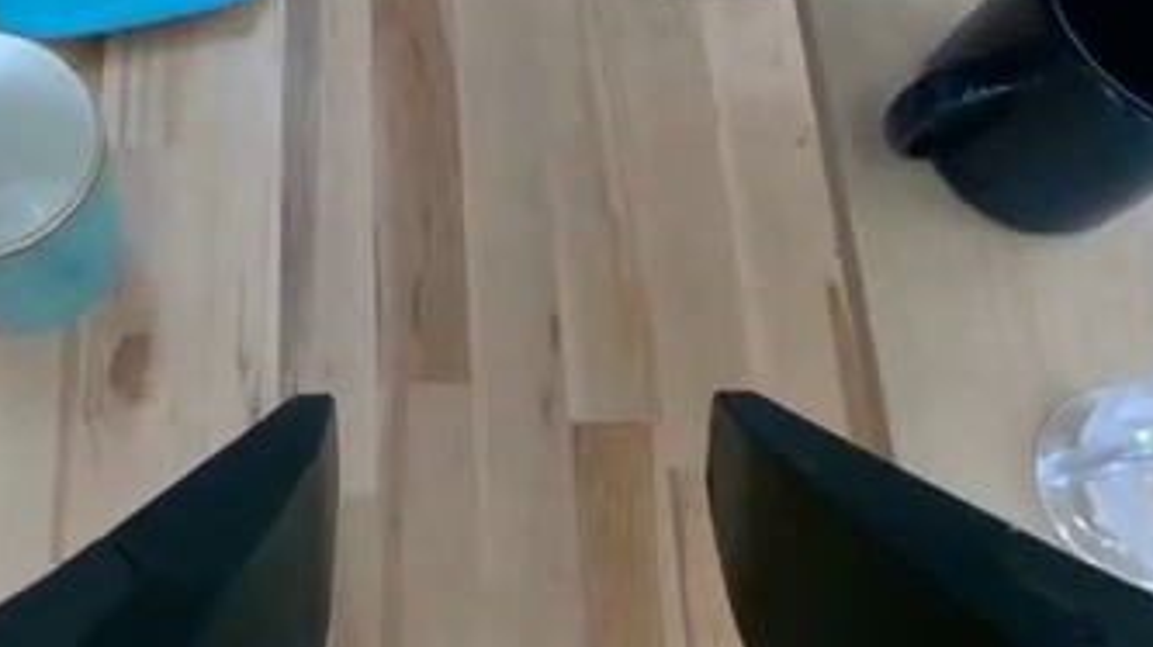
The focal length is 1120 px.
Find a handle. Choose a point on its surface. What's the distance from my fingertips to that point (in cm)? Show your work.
Where the fingertips would meet: at (539, 437), depth: about 10.9 cm
Handle: at (957, 88), depth: about 37.0 cm
Ahead = object depth - fingertip depth = 37.0 - 10.9 = 26.1 cm
Right of the fingertips: about 16.4 cm
Down from the fingertips: about -7.1 cm
Distance = sqrt(ahead^2 + right^2 + down^2) = sqrt(26.1^2 + 16.4^2 + (-7.1)^2) = 31.6 cm
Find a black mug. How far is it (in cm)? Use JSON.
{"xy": [1151, 53], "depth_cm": 39.2}
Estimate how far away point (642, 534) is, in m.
0.505
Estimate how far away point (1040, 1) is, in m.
0.349
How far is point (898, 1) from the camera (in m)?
0.445
